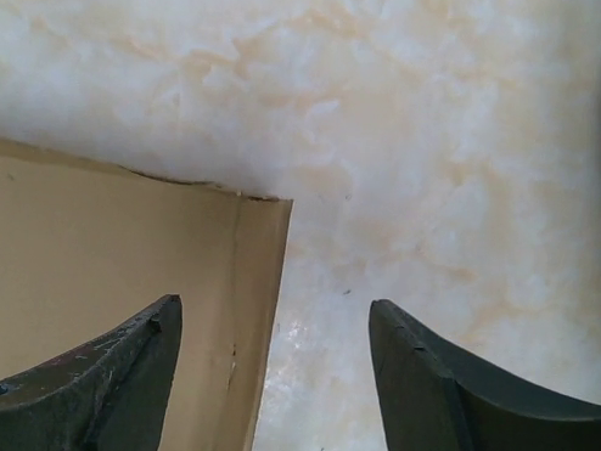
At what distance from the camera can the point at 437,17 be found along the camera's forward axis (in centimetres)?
26.1

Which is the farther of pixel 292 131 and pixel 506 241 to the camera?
pixel 506 241

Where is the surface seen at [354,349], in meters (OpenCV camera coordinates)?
(0.030, 0.069, 0.265)

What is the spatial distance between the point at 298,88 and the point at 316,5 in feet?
0.140

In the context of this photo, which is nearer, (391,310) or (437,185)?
(391,310)

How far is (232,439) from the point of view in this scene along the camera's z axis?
0.775 ft

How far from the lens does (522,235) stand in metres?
0.282

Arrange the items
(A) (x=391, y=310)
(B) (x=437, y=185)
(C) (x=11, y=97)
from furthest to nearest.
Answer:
(B) (x=437, y=185) > (C) (x=11, y=97) > (A) (x=391, y=310)

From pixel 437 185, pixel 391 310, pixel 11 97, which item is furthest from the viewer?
pixel 437 185

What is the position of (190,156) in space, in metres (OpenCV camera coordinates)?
(-0.055, -0.034, 0.238)

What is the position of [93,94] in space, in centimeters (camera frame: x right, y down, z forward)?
(-9.9, -6.3, 22.5)

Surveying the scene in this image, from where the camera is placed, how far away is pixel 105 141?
0.228 meters

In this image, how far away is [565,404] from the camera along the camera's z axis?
2.72 inches

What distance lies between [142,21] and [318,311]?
17.1 centimetres

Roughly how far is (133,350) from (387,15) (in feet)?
0.732

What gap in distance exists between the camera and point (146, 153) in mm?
233

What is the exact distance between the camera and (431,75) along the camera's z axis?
0.262 m

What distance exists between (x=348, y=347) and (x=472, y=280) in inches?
3.23

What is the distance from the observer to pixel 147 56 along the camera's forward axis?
0.754 ft

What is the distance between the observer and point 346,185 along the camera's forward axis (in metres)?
0.256

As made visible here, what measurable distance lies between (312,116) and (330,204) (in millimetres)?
47

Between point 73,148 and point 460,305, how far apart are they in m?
0.224

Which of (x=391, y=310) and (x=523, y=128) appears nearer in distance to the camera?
(x=391, y=310)
